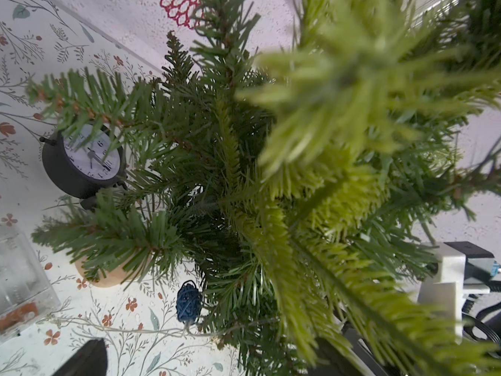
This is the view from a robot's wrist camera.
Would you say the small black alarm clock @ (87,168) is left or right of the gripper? left
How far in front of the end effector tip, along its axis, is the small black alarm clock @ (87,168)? 210 millimeters
